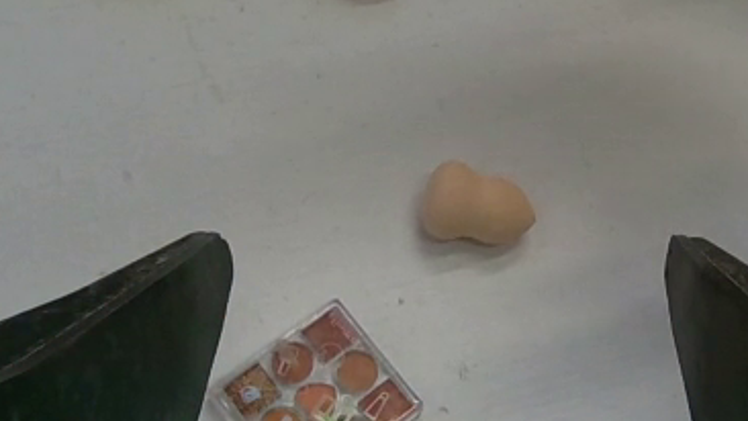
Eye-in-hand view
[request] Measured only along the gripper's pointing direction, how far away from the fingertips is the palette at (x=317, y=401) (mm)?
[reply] 61 mm.
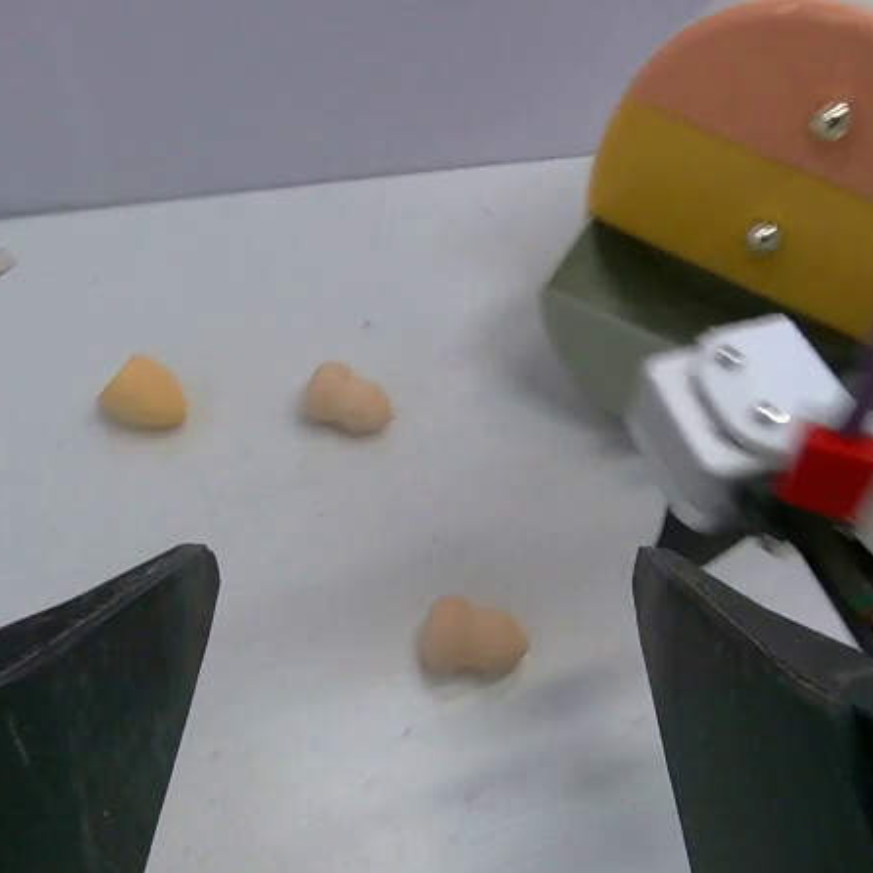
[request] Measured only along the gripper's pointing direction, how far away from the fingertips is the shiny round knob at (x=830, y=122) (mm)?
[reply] 316 mm.
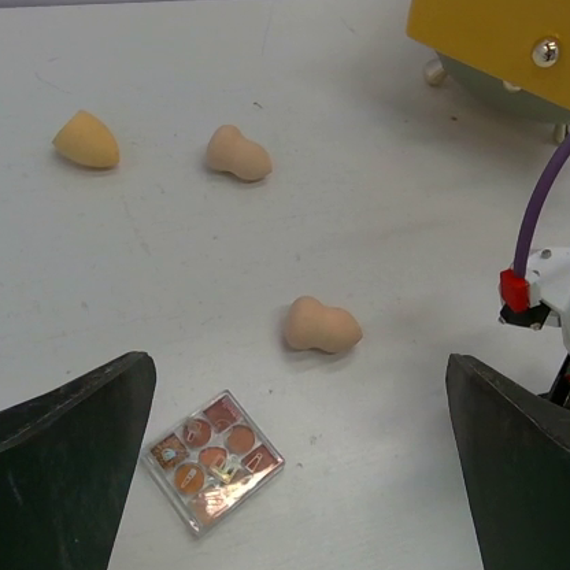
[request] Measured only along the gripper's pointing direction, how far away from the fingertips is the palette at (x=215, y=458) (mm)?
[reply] 63 mm.
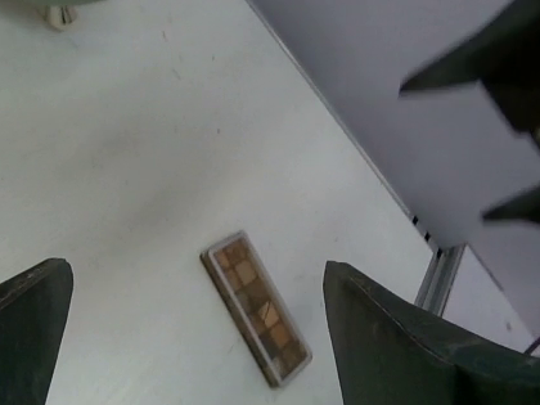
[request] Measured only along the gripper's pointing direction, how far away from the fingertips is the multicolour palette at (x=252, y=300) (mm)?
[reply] 138 mm.
